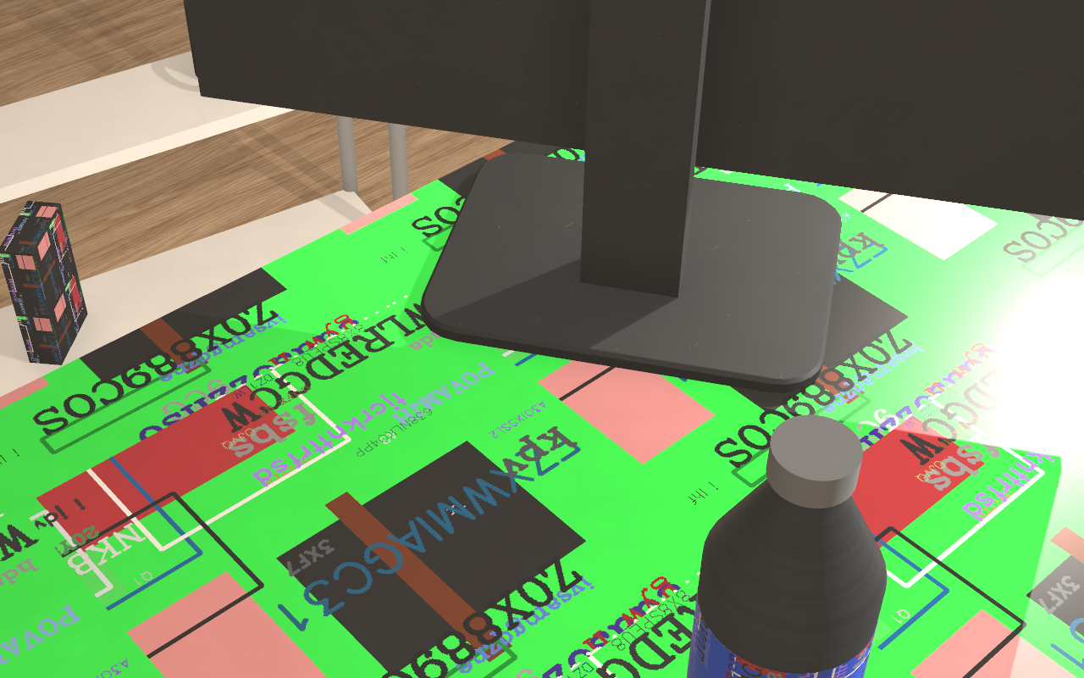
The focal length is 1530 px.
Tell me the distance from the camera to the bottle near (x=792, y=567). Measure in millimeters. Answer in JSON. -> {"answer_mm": 507}
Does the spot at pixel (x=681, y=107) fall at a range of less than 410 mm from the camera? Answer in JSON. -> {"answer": false}
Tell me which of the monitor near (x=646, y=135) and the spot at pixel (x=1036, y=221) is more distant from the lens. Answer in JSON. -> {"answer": "spot at pixel (x=1036, y=221)"}
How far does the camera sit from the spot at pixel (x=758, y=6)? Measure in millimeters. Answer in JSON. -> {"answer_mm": 742}
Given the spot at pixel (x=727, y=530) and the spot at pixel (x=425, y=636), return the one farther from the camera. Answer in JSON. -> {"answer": "spot at pixel (x=425, y=636)"}
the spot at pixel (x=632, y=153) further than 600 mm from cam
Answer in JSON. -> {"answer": true}
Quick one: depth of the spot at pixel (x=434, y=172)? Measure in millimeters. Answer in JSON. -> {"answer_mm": 2114}
